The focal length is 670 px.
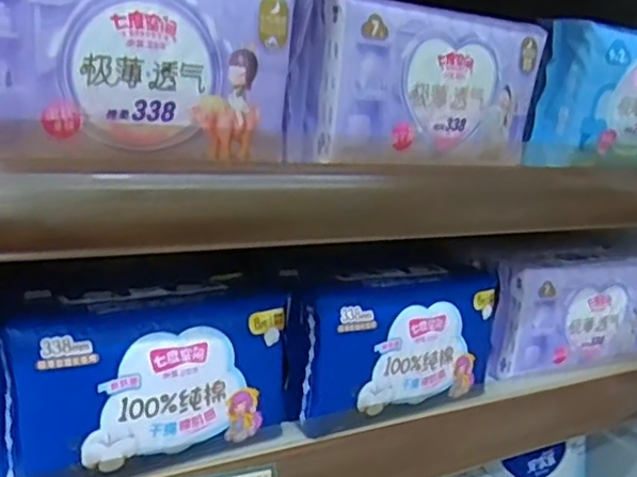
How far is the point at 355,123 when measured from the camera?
35.0cm

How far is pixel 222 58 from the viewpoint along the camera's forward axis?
30.0 cm

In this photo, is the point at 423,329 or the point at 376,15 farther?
the point at 423,329

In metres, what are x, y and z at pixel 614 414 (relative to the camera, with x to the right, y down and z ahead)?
(0.257, 0.153, 0.574)

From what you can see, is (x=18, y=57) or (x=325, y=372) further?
(x=325, y=372)

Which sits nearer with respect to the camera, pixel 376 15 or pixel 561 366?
pixel 376 15

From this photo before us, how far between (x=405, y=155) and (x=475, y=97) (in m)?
0.056

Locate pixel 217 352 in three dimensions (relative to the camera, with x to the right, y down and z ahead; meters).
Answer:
(-0.052, 0.059, 0.347)

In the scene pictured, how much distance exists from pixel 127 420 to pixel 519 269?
28.8 cm

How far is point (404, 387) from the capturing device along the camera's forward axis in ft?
1.345

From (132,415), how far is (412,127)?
20.7 centimetres

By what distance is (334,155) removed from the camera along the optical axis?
0.350 metres

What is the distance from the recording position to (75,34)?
0.267 metres

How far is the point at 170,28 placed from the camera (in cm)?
28.5

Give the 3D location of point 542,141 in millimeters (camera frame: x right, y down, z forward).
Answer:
(148, -64, 444)

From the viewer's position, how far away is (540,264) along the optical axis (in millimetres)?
496

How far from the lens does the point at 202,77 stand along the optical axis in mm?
297

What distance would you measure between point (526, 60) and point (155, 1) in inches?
8.83

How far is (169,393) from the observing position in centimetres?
33.4

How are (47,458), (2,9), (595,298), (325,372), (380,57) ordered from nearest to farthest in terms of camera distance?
(2,9) < (47,458) < (380,57) < (325,372) < (595,298)

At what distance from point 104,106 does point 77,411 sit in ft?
0.458

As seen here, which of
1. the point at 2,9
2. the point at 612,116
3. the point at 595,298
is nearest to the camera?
the point at 2,9

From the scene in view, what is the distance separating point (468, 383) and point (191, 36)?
28.3 cm
